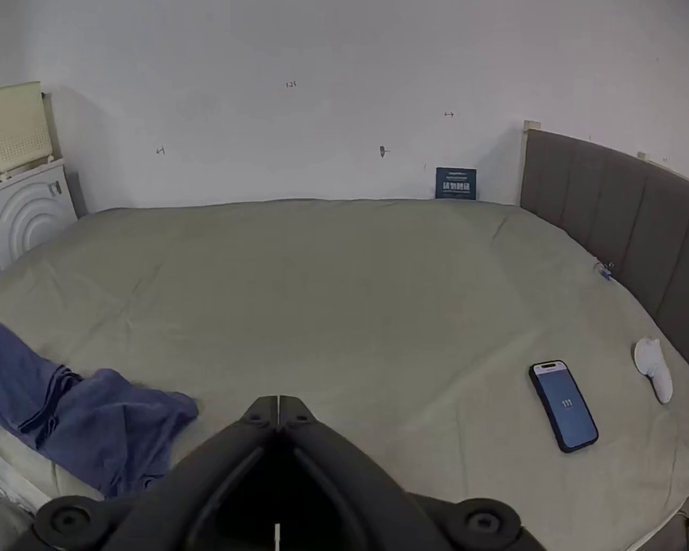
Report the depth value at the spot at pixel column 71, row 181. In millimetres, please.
1174
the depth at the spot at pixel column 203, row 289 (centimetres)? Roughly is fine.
58
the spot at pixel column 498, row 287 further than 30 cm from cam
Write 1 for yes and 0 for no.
1
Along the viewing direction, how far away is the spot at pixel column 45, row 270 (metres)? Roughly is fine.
0.63
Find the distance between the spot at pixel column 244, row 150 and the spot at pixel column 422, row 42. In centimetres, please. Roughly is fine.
85
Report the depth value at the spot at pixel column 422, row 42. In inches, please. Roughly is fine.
36
